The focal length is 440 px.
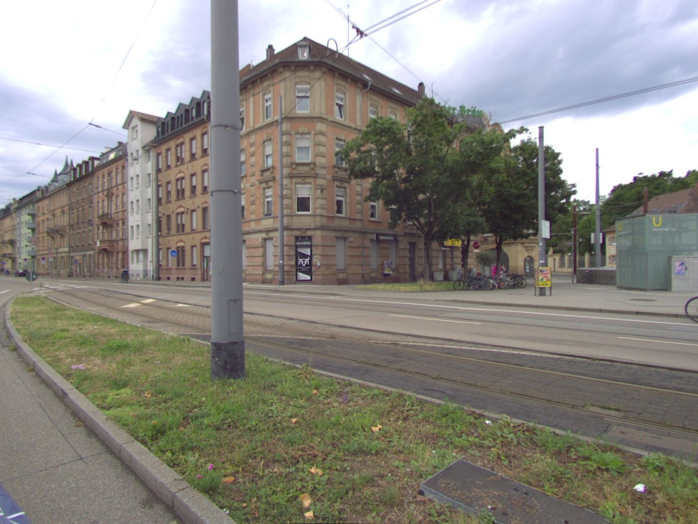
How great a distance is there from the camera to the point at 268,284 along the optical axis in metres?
32.3

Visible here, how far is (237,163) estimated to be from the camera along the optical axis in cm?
522

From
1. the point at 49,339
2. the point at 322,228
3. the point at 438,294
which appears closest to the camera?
the point at 49,339

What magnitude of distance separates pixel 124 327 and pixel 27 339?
2.03 m

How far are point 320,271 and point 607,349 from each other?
2385 centimetres

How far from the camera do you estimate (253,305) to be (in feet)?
57.8

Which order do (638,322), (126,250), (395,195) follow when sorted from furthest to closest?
(126,250) → (395,195) → (638,322)

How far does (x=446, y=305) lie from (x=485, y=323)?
624 cm

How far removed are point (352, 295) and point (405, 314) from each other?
9306mm

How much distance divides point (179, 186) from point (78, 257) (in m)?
34.3

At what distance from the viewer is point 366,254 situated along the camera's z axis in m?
34.4

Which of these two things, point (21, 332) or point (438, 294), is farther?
point (438, 294)

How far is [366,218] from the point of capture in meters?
34.6

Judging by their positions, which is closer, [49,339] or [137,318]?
[49,339]

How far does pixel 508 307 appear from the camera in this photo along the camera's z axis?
1706cm

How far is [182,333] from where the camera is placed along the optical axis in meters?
9.64

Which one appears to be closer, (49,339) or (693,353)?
(693,353)

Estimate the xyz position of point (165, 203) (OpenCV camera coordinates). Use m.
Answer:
(-19.14, -5.94, 44.35)

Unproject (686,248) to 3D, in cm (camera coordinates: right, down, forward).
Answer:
(1794, -72, 2424)

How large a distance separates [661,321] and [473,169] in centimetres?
1481

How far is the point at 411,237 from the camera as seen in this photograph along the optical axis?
127 feet

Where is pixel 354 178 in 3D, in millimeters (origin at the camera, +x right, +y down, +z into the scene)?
(369, -5203, 27958)

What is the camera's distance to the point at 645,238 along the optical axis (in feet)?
81.2
